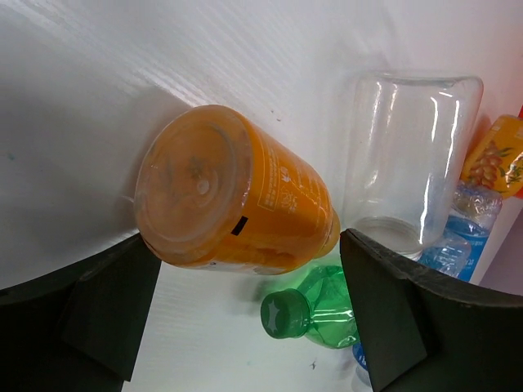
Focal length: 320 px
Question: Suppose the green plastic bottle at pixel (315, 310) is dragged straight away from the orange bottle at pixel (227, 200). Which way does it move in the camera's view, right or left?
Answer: right

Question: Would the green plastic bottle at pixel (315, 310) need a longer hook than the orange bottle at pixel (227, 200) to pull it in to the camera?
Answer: yes

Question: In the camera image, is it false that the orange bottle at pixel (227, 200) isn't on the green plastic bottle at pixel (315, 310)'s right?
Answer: no

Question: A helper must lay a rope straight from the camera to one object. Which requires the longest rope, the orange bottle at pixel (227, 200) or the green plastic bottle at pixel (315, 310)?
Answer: the green plastic bottle

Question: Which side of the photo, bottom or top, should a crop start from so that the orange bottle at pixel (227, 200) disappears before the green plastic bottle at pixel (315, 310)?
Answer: top

